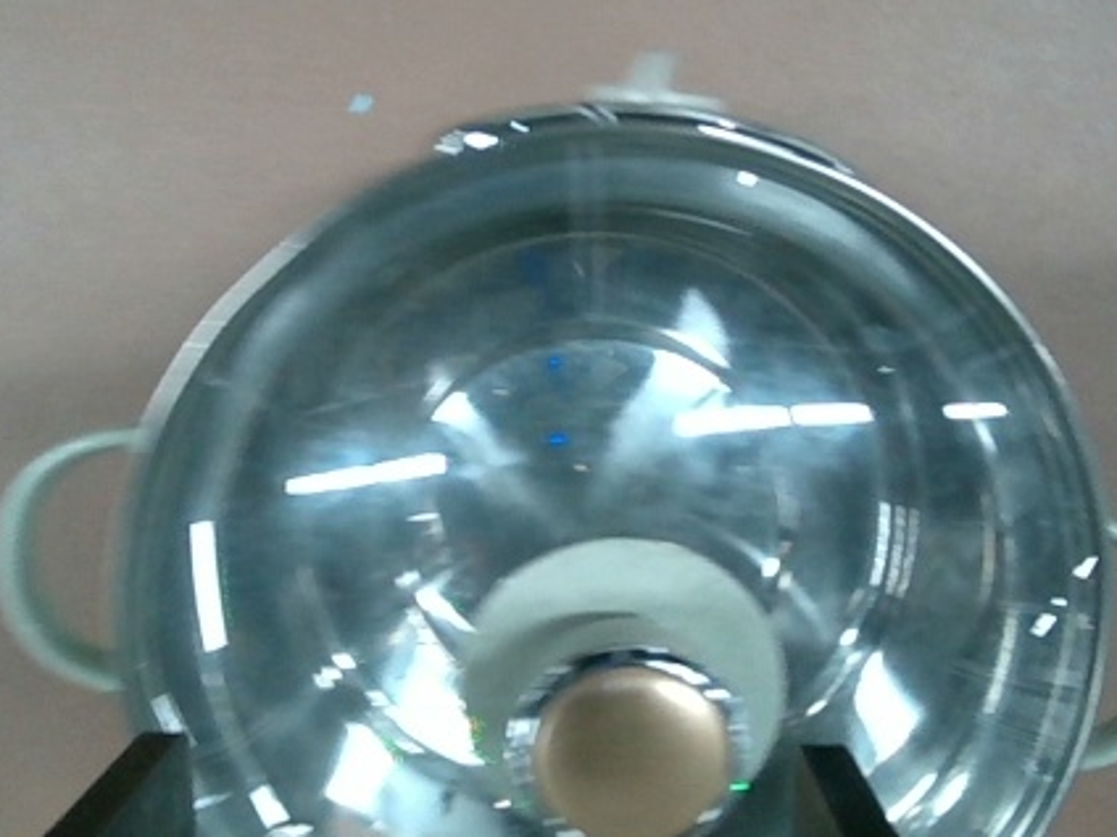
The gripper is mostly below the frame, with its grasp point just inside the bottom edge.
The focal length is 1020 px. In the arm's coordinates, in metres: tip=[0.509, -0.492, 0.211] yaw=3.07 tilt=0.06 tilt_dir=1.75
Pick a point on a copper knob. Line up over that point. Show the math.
Copper knob: pixel (633, 754)
Where the gripper would land: (503, 702)
Error right in the image ~ 0.024 m
Error up in the image ~ -0.005 m
Image right, in the arm's axes = (cos(yaw), sin(yaw)) = (cos(3.07), sin(3.07)) = (-0.997, 0.072)
Image up, in the arm's axes = (-sin(yaw), cos(yaw)) = (-0.072, -0.997)
Move = error right * image right + error up * image up = 0.024 * (-0.997, 0.072) + (-0.005) * (-0.072, -0.997) = (-0.024, 0.007) m
Goal = tip + move = (0.509, -0.492) + (-0.024, 0.007) = (0.485, -0.485) m
Length of the move = sqrt((-0.024)**2 + 0.007**2) = 0.025 m
Lined up to begin with (within 0.02 m)? 0.025 >= 0.02, so no
